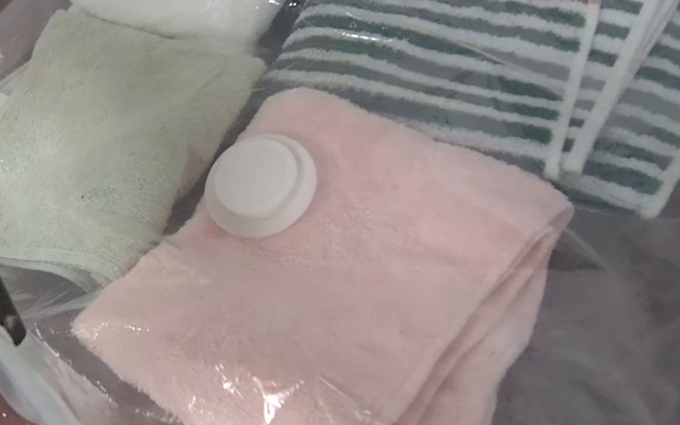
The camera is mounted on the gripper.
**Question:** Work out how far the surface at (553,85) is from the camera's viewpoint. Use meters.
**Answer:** 0.328 meters

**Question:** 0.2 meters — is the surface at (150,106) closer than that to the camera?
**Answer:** no

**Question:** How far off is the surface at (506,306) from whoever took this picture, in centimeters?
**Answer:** 25.8 centimeters

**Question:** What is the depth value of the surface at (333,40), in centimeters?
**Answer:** 34.6 centimeters

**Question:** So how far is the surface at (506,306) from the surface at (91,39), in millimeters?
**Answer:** 286 millimeters

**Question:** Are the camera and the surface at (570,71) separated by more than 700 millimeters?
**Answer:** no

